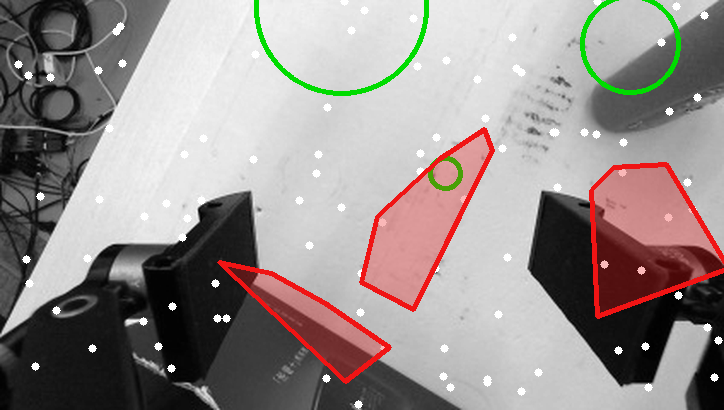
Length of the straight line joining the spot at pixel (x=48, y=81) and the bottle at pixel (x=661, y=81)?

about 1.480m

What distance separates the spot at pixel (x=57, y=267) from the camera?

about 0.356m

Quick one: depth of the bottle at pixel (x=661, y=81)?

about 0.211m

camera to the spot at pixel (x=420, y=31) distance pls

about 0.308m

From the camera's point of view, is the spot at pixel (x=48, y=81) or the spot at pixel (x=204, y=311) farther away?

the spot at pixel (x=48, y=81)

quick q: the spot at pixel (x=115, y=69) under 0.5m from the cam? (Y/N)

N

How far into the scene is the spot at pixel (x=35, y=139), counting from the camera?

about 1.099m

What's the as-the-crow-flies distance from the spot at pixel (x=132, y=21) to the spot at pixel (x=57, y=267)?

about 1.051m

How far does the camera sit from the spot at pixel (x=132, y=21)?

about 1.109m

